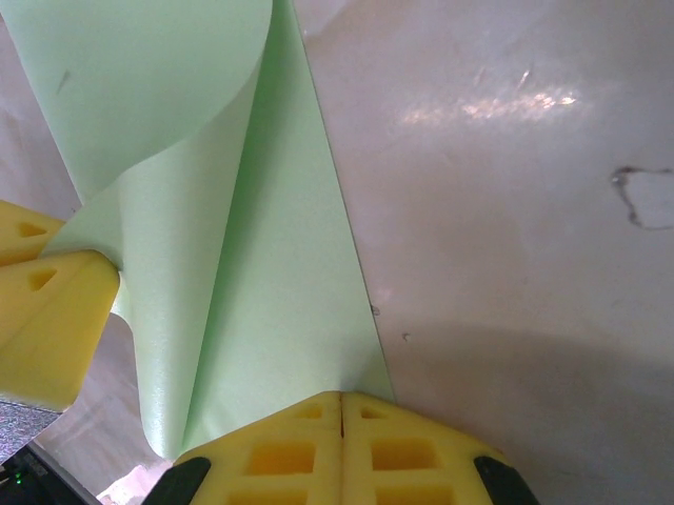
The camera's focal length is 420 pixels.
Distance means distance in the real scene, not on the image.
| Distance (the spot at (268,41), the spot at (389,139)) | 2.9 cm |
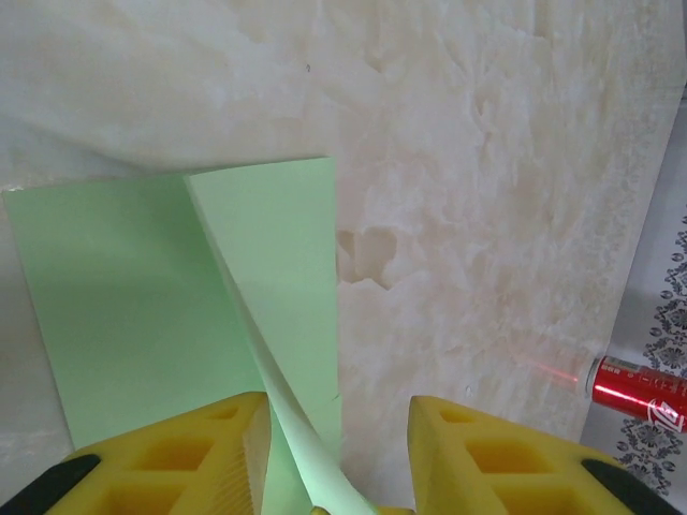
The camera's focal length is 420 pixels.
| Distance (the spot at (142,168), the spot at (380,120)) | 9.8 cm |
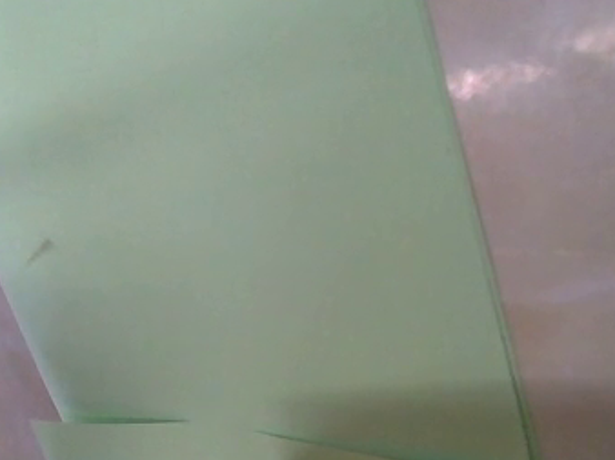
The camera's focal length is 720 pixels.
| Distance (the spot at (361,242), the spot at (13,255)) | 8.8 cm |
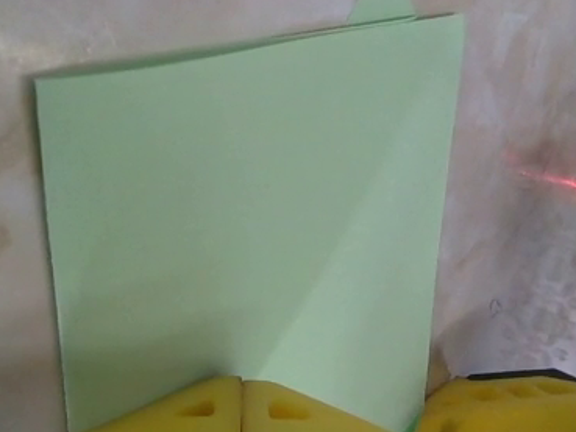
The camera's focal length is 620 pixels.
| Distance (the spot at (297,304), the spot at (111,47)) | 6.0 cm |
